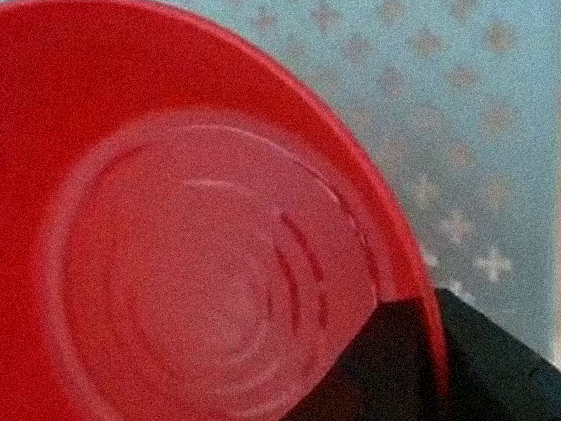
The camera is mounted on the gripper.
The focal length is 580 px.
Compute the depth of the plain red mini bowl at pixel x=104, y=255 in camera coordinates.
roughly 147mm
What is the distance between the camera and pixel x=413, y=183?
roughly 125mm
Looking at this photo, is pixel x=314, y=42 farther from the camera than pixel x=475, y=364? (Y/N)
Y
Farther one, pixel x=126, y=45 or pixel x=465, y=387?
pixel x=126, y=45
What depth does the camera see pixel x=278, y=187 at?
roughly 128mm
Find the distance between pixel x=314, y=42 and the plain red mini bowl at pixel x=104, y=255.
roughly 71mm
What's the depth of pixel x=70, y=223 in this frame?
roughly 148mm
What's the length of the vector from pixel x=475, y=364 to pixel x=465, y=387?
roughly 4mm
